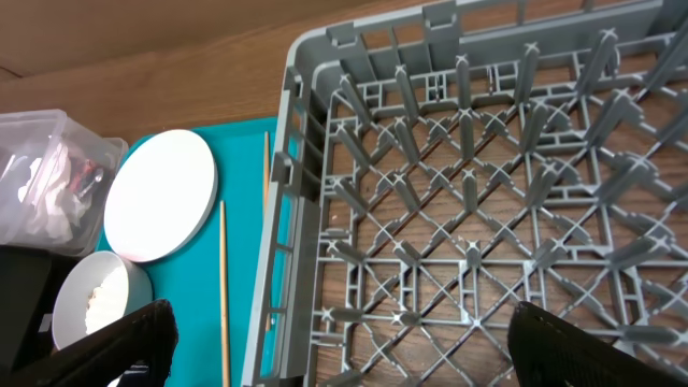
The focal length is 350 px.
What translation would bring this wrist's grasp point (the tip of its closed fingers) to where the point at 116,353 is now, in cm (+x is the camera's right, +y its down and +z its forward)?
(-4.6, -0.2, -2.4)

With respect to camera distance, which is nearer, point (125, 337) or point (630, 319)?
point (125, 337)

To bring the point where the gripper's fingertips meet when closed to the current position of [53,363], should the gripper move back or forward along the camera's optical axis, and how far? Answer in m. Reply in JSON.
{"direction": "back", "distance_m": 0.034}

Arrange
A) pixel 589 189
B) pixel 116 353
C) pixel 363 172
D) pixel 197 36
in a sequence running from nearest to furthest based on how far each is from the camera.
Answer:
pixel 116 353 → pixel 589 189 → pixel 363 172 → pixel 197 36

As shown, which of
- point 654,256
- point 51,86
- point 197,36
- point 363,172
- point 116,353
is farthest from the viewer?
point 51,86

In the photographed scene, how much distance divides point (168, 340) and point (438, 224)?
0.911 feet

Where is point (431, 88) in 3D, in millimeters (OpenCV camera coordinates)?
(99, -113, 382)

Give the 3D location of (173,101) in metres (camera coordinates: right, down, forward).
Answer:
(-0.269, -0.145, 0.559)

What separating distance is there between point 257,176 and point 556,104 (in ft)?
1.111

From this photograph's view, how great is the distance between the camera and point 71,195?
0.471 metres

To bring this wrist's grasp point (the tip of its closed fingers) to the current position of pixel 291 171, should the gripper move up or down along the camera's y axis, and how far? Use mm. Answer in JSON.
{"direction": "up", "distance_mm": 54}

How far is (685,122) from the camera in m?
0.275

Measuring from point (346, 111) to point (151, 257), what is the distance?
306mm

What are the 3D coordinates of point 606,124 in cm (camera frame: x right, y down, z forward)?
(21.5, -5.5, 27.9)

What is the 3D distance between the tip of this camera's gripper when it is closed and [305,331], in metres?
0.252

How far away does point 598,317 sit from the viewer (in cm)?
27.0

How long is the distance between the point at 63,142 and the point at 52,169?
38mm

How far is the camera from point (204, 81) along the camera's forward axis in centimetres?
55.0

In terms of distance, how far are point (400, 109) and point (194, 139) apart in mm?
284

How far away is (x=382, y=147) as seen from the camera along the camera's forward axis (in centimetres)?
37.8

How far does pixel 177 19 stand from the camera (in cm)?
55.7

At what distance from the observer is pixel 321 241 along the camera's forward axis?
0.363 metres

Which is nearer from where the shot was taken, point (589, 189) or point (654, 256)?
point (654, 256)

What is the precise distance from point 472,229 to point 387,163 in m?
0.112

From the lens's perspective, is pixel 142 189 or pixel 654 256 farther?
pixel 142 189

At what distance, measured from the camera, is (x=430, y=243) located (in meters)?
0.325

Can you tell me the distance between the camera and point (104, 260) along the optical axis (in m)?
0.435
